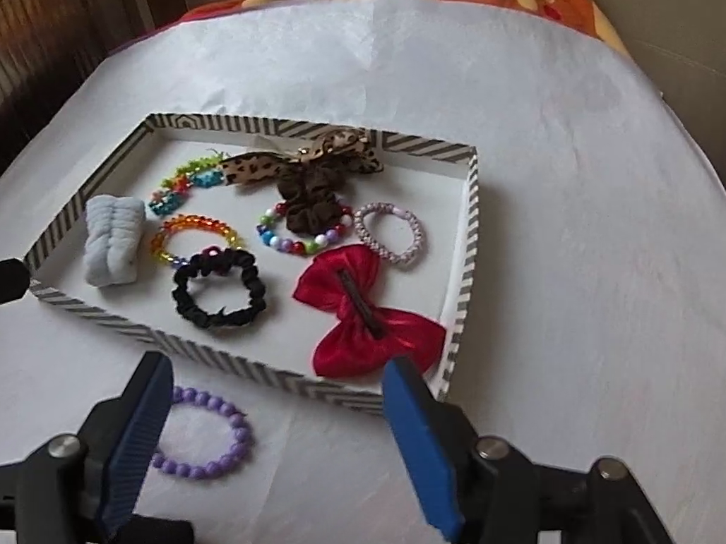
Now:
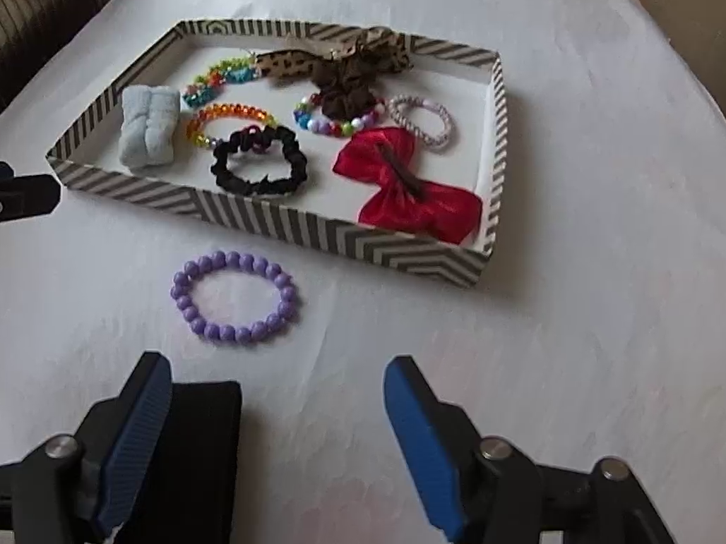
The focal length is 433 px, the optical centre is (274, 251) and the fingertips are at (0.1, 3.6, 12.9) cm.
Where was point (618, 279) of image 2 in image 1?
[588, 400]
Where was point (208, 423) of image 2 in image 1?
out of view
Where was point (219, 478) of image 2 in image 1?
out of view
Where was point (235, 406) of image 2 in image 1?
[188, 543]
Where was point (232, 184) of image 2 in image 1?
[191, 314]
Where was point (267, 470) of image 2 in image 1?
out of view
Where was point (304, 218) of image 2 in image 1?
[254, 366]
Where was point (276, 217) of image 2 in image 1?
[229, 361]
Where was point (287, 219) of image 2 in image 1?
[239, 364]
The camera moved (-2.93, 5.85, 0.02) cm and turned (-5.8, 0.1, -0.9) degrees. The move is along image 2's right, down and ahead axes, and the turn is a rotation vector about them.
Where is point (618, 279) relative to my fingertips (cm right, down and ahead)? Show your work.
In image 1: (588, 400)
Lens distortion: too large to triangulate
Estimated depth ~ 22.2 cm
Right of the camera ~ 23.1 cm
Down from the camera ~ 1.9 cm
Offset = (right, down, depth) - fingertips = (23.1, 1.9, 22.2) - (0.1, 3.6, 12.9) = (23.0, -1.7, 9.3) cm
Between the fingers? no
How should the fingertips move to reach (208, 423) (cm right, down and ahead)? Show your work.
In image 1: out of view, so can't triangulate
Estimated depth ~ 18.9 cm
Right of the camera ~ -3.0 cm
Down from the camera ~ 8.1 cm
Offset = (right, down, depth) - fingertips = (-3.0, 8.1, 18.9) - (0.1, 3.6, 12.9) = (-3.1, 4.5, 6.0) cm
Between the fingers? no
